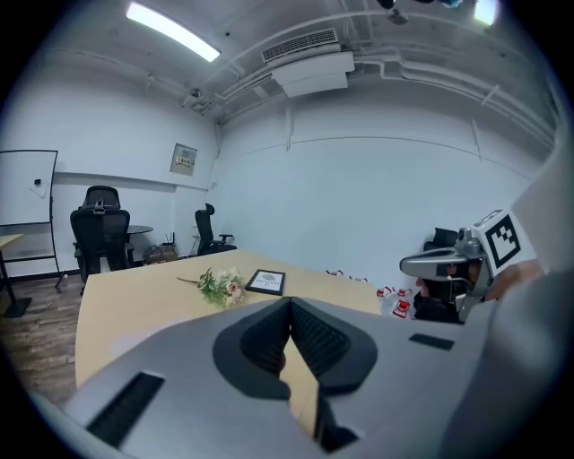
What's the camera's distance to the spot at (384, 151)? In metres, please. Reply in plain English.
1.19 m from the camera.
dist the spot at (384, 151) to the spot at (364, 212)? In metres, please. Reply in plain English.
About 0.76 m, straight-line.
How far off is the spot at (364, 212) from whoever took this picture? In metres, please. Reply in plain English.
It's about 1.35 m away.
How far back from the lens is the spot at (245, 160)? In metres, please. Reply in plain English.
Approximately 2.15 m.
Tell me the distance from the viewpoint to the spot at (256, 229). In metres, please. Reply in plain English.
About 2.07 m from the camera.
